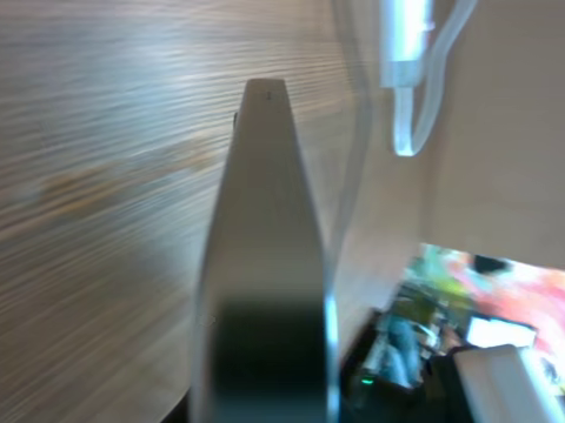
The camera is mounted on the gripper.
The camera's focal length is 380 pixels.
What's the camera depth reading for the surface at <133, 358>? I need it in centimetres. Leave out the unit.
16.8
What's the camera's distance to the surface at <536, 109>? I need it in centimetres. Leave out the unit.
73.9
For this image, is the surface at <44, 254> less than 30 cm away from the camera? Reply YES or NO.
YES
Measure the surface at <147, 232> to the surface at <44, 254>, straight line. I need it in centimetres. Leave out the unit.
4.4
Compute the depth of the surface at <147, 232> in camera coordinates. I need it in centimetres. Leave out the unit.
15.9
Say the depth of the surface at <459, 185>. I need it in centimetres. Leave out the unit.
86.1
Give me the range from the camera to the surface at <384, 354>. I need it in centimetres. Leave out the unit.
54.9
